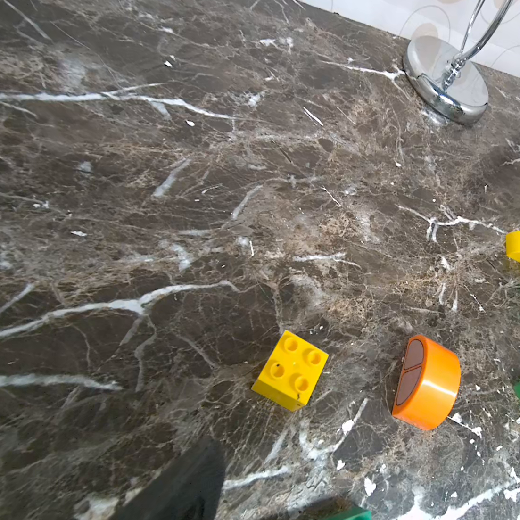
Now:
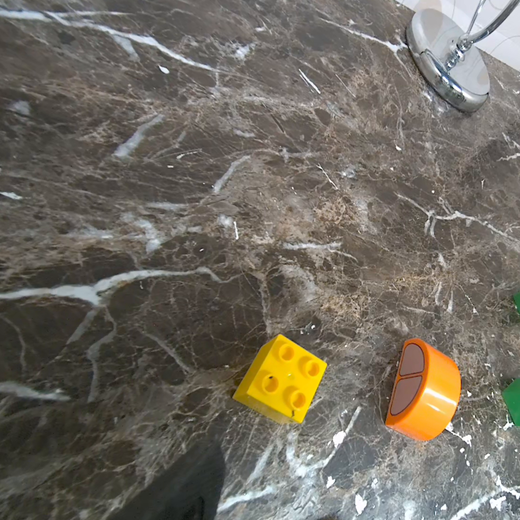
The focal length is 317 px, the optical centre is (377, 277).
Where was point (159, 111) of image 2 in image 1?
[187, 157]
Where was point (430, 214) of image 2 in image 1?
[432, 221]
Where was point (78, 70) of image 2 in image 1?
[125, 133]
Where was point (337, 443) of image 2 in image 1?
[346, 430]
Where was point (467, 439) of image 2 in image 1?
[477, 430]
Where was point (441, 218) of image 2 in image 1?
[443, 224]
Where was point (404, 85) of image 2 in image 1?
[402, 107]
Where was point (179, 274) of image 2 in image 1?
[205, 287]
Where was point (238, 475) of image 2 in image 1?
[257, 455]
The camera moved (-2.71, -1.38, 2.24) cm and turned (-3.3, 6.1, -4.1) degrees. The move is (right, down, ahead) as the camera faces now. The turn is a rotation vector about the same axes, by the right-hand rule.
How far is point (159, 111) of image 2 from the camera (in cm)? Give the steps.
In image 1: (187, 157)
Lens distortion: small, but non-square pixels can throw off triangulation
Depth ≈ 20.8 cm
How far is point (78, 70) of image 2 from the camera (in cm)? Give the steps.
In image 1: (125, 133)
Lens distortion: small, but non-square pixels can throw off triangulation
Depth ≈ 18.9 cm
